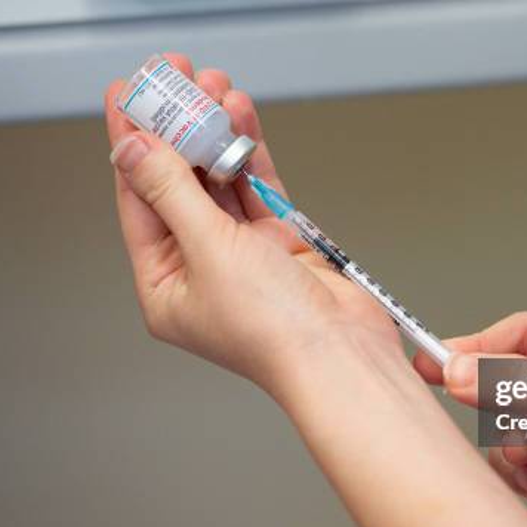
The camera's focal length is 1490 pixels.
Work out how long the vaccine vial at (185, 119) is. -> 4.8 centimetres
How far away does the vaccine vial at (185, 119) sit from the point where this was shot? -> 49.5 centimetres
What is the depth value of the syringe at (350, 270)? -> 52.9 centimetres
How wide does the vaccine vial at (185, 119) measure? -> 2.0 centimetres
